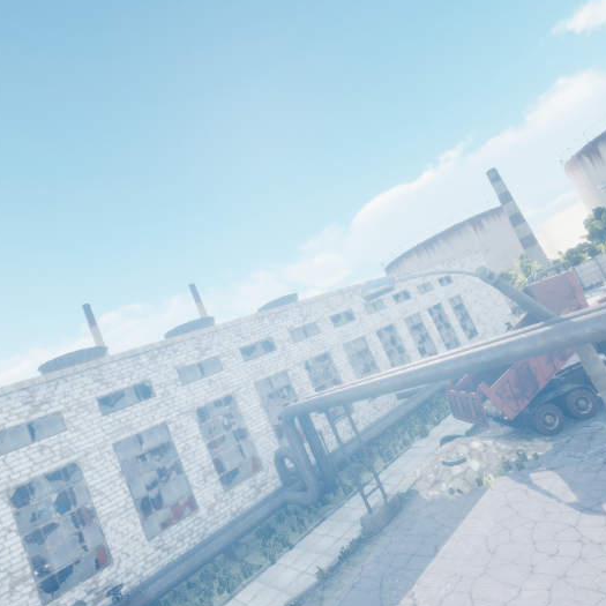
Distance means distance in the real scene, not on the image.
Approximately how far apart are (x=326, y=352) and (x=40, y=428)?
2571 centimetres

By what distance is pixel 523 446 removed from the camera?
15.0m

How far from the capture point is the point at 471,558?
1011 centimetres

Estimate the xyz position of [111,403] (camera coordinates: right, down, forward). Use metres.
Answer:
(-17.95, 9.52, 33.27)

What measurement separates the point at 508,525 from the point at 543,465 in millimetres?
3547

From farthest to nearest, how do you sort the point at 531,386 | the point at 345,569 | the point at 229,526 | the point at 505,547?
the point at 229,526
the point at 531,386
the point at 345,569
the point at 505,547

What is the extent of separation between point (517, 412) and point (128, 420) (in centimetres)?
1849

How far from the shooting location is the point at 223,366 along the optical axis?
76.5 feet

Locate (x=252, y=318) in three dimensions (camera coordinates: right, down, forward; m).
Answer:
(-3.60, 1.18, 25.72)

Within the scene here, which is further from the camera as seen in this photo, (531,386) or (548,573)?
(531,386)

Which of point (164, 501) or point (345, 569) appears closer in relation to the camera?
point (345, 569)

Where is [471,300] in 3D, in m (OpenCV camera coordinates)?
(20.02, -0.02, 45.10)

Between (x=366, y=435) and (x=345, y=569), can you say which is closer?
(x=345, y=569)

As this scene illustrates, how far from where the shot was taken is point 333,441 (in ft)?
85.2

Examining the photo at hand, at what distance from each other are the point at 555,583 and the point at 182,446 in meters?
17.2

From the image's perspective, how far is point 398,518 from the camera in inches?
540

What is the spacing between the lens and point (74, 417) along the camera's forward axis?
17.6 meters

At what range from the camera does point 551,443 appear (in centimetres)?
1464

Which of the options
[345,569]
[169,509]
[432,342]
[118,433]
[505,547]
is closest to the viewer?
[505,547]

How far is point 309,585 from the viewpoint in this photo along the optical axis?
455 inches

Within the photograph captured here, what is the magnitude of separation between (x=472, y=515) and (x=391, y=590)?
12.7 ft

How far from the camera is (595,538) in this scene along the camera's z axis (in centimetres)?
912

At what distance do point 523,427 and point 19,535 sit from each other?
21.9 m
